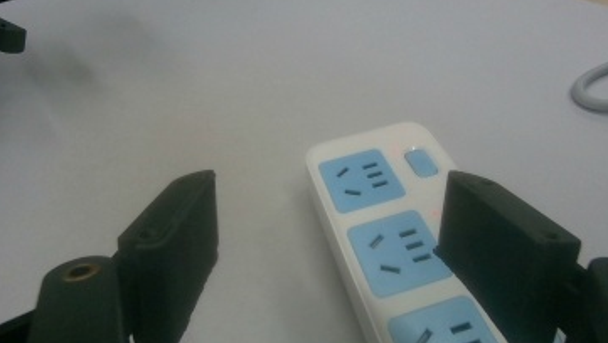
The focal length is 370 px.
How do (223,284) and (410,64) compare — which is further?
(410,64)

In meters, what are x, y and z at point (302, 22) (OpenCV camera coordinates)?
(-0.002, -0.142, 0.347)

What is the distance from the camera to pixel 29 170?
0.799ft

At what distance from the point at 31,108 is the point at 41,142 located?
5.1 cm

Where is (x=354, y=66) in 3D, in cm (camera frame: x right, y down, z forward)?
(4.0, -8.4, 29.3)

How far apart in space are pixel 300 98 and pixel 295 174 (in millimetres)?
74

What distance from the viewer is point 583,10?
324mm

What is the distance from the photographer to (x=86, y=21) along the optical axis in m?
0.385

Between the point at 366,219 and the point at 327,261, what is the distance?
3.5cm

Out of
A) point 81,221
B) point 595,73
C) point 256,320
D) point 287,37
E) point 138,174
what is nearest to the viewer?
point 256,320

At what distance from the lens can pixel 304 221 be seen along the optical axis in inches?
7.94

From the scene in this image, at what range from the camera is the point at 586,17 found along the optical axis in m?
0.316

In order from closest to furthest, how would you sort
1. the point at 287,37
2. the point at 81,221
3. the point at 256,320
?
the point at 256,320
the point at 81,221
the point at 287,37

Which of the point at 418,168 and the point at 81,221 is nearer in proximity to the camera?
the point at 418,168

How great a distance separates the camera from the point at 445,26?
32.3cm

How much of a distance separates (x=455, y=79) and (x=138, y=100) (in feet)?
0.800

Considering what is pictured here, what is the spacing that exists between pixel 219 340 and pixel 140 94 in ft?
0.685

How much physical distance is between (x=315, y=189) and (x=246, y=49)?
0.192 meters

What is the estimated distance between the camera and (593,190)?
7.92 inches

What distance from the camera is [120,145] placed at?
0.830ft

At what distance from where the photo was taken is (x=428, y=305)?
0.452ft

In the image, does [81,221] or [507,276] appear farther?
[81,221]

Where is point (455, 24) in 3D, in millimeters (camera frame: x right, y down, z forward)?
(134, -131, 324)
